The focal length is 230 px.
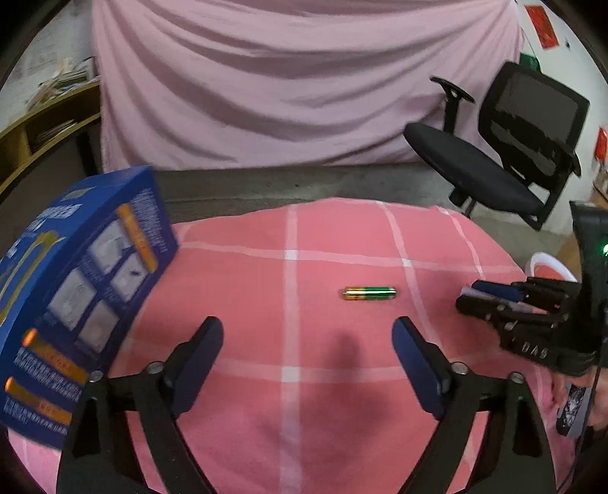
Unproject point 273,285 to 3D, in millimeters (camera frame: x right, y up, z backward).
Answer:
(-23, -21, -163)

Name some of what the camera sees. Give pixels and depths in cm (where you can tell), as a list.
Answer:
- blue cardboard box (76, 289)
- black office chair (494, 167): 49.7 cm

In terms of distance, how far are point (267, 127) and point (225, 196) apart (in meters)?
0.413

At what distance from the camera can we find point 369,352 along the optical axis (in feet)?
0.434

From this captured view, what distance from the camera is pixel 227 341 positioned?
126 millimetres

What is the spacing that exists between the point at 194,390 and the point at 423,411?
0.122 m

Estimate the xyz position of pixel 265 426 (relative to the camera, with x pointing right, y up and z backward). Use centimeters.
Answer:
(-2.0, -8.5, -9.3)

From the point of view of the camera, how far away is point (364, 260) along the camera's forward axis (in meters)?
0.196

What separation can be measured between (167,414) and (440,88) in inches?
43.50

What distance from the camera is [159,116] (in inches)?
24.81

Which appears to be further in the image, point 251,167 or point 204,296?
point 251,167

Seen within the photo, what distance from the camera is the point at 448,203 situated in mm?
1159

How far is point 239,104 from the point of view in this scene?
685 mm

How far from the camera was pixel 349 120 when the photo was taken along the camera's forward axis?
0.775m

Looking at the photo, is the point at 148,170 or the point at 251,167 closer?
the point at 148,170

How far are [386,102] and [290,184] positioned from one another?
0.569 meters

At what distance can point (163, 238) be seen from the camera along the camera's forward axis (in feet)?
0.479
